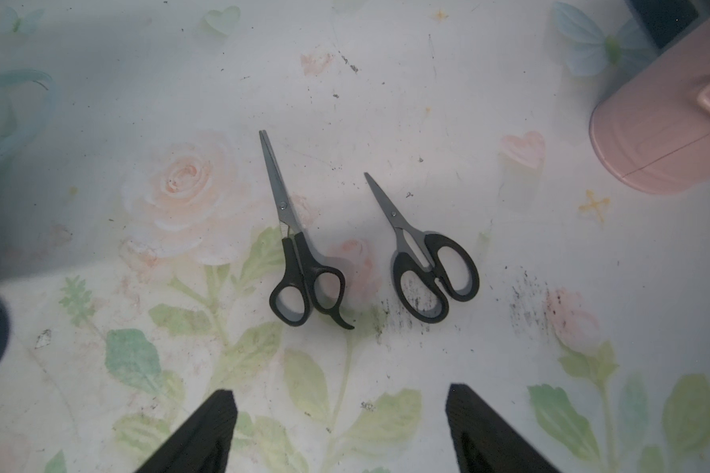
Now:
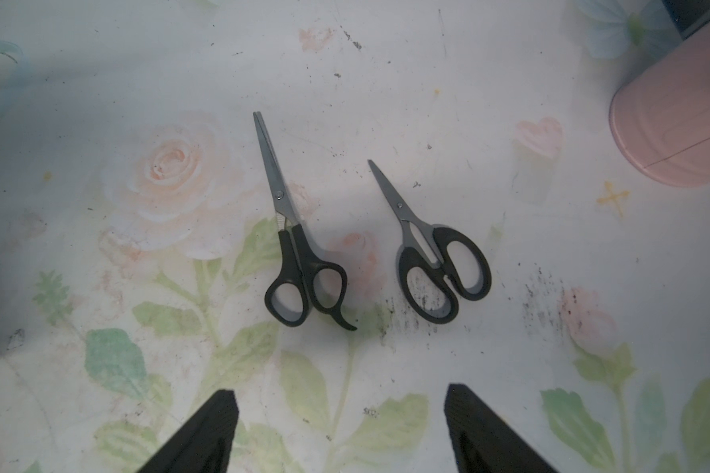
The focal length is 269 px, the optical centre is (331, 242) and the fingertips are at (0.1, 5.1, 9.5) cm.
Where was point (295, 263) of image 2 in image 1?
[297, 268]
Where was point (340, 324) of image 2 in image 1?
[339, 323]
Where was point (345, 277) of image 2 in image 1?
[343, 280]
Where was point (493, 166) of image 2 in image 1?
[480, 177]
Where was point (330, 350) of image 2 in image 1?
[330, 348]
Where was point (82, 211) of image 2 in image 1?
[104, 222]
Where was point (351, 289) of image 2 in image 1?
[348, 291]
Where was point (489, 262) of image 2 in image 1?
[478, 266]
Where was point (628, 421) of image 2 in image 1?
[611, 415]
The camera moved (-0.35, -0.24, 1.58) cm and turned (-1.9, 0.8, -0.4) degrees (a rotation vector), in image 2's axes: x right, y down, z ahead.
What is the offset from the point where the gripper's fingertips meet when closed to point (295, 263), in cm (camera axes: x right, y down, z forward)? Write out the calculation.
Same point in image 1: (297, 268)
Lens distortion: small
Corrected for the turn = (297, 268) rotated by (1.9, -0.8, 0.4) degrees = (293, 259)
Shift in y = 259 - 263 = -4 px, too small to triangulate
Depth ≈ 18.1 cm
Right of the camera = (x - centre x) × depth / focal length = (295 - 331) × 18.1 / 269 = -2.4 cm
Down from the camera = (y - centre y) × depth / focal length = (263 - 242) × 18.1 / 269 = 1.4 cm
From the fingertips = (right, down, depth) - fingertips = (-2.4, 1.4, 18.1) - (0.1, 5.1, 9.5) = (-2.5, -3.7, 8.6) cm
Would closing now pinch that exact spot? no
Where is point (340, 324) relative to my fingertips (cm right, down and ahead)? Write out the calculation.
Same point in image 1: (339, 323)
Lens distortion: small
Corrected for the turn = (339, 323) rotated by (1.9, -0.8, 0.4) degrees = (335, 313)
Shift in y = 313 - 324 = -11 px
Pixels from centre = 313 - 242 = 71 px
Depth = (focal length × move down - pixels from centre × move ahead) / shift = (269 × (-0.24) - 71 × 1.58) / (-11) = (-64.56 - 112.18) / (-11) = -176.74 / (-11) = 16.1 cm
Right of the camera ≈ 0.5 cm
Down from the camera ≈ 4.6 cm
From the fingertips = (right, down, depth) - fingertips = (0.5, 4.6, 16.1) - (0.1, 5.1, 9.5) = (0.4, -0.5, 6.6) cm
Would closing now pinch that exact spot? no
